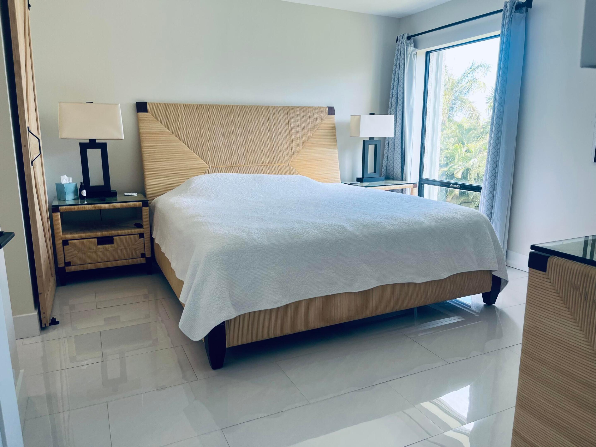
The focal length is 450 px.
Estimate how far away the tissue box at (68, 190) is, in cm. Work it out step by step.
Opposite edges: (56, 191), (78, 191)
Real size ≈ 18.2 cm
Apparent size = 78 - 56 = 22 px
Distance = focal length × real size / apparent size = 450 × 18.2 / 22 = 372.3 cm
